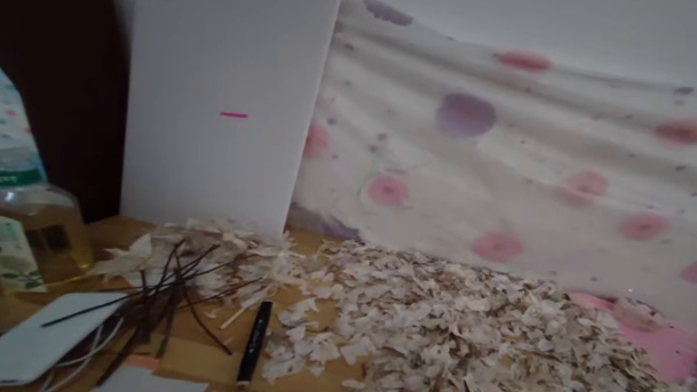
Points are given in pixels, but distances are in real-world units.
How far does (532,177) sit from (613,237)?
219 millimetres

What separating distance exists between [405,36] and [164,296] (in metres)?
0.557

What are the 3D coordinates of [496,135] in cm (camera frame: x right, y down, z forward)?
(23.3, -12.8, 54.8)

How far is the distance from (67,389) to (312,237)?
44.1 cm

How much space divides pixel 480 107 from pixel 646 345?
60.7 cm

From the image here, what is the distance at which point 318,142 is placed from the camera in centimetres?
66.4

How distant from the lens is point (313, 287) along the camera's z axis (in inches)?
22.50

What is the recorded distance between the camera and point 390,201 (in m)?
0.673

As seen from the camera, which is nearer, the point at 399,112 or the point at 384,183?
the point at 399,112

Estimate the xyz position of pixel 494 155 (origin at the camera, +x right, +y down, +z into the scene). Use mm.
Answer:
(238, -90, 564)

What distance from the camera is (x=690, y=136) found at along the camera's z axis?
0.446 metres

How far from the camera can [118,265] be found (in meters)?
0.550

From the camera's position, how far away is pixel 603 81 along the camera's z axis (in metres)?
0.462

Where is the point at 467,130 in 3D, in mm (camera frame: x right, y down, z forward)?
(189, -138, 561)

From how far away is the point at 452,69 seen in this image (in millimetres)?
531

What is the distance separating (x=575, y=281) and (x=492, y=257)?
0.181 meters

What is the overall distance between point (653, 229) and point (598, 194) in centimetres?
13.7

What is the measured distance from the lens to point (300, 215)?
29.64 inches

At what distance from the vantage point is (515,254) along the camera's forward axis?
0.642 meters
